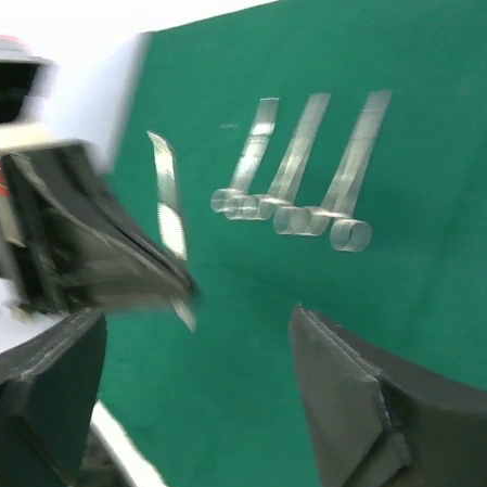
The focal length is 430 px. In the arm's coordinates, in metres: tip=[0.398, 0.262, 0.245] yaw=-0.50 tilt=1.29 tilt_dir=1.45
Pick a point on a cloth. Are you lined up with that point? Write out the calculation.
Cloth: at (445, 290)
Where the gripper would land if lowered vertically: (464, 335)
Offset right in the picture ≈ -0.008 m
Offset up in the picture ≈ 0.032 m
Picture right, in the arm's axes = (cos(yaw), sin(yaw)) = (cos(-0.50), sin(-0.50)) = (0.878, -0.479)
Picture up, in the arm's axes = (-sin(yaw), cos(yaw)) = (0.479, 0.878)
Move = offset right * picture right + offset up * picture up = -0.008 * (0.878, -0.479) + 0.032 * (0.479, 0.878) = (0.008, 0.032) m
New position = tip + move = (0.398, 0.262) + (0.008, 0.032) = (0.406, 0.294) m
Distance to move = sqrt(0.008^2 + 0.032^2) = 0.033 m
Lined up (within 0.02 m)? 0.033 >= 0.02, so no
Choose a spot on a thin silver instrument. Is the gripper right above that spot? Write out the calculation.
Thin silver instrument: at (223, 201)
Where the gripper would land if lowered vertically: (464, 335)
Offset right in the picture ≈ -0.236 m
Offset up in the picture ≈ 0.166 m
Picture right, in the arm's axes = (cos(yaw), sin(yaw)) = (cos(-0.50), sin(-0.50)) = (0.878, -0.479)
Picture up, in the arm's axes = (-sin(yaw), cos(yaw)) = (0.479, 0.878)
Move = offset right * picture right + offset up * picture up = -0.236 * (0.878, -0.479) + 0.166 * (0.479, 0.878) = (-0.128, 0.259) m
New position = tip + move = (0.398, 0.262) + (-0.128, 0.259) = (0.270, 0.521) m
Distance to move = sqrt((-0.128)^2 + 0.259^2) = 0.289 m
Lined up (within 0.02 m)? 0.289 >= 0.02, so no
